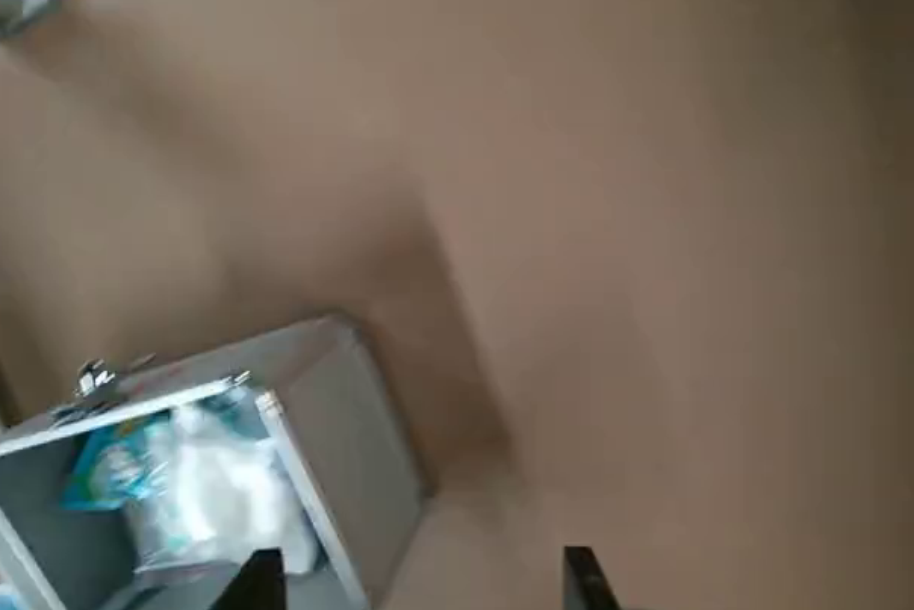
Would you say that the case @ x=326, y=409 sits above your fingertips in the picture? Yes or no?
Yes.
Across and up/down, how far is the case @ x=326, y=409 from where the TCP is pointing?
Left: 61 millimeters and up: 9 millimeters.
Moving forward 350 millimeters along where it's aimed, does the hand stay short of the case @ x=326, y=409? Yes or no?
No.
